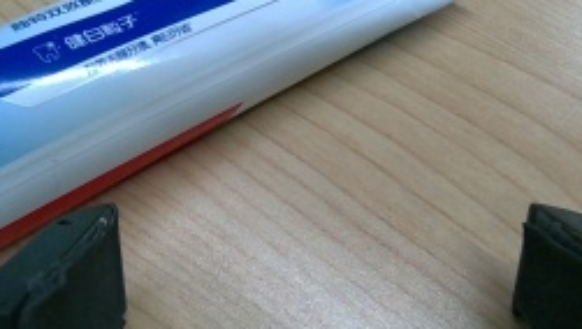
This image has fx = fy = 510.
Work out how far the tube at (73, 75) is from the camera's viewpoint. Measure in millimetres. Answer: 96 mm
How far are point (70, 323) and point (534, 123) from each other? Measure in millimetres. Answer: 114 mm
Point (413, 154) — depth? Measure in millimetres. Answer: 123 mm
